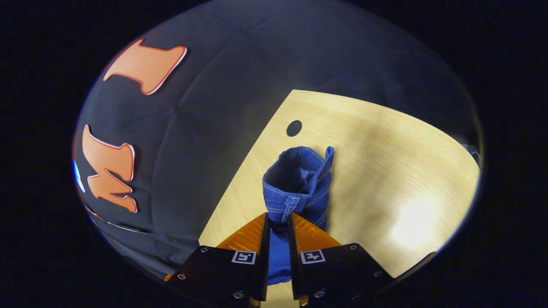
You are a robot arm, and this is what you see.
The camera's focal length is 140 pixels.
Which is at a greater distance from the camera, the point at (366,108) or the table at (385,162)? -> point at (366,108)
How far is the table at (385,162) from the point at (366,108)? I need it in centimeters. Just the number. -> 15
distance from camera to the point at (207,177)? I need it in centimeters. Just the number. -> 48
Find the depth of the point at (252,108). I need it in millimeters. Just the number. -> 436
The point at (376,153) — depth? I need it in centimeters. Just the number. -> 20
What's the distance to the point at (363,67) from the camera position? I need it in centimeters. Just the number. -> 34
